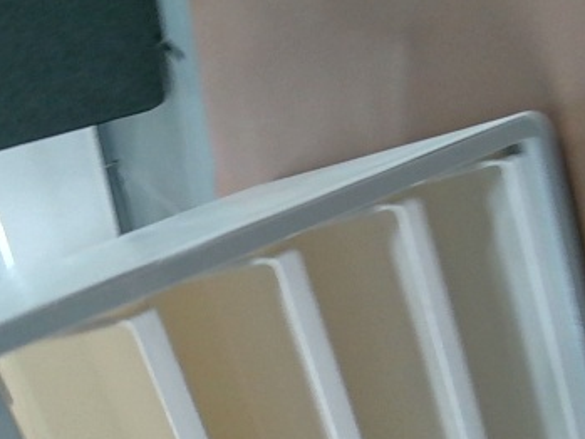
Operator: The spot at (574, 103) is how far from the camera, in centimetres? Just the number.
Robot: 33.1
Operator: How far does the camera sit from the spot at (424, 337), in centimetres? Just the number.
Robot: 32.9
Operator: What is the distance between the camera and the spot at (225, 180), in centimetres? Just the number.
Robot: 74.8
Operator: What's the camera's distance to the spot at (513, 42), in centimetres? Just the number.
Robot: 35.3
